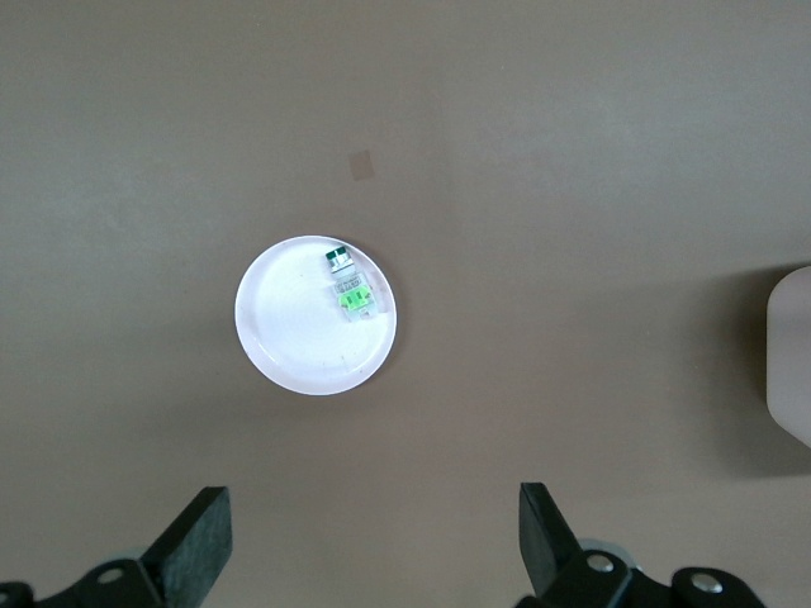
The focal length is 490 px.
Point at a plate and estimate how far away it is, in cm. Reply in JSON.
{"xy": [299, 338], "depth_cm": 57.9}
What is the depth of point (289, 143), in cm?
54.4
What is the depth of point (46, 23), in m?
0.537
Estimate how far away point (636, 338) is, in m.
0.565
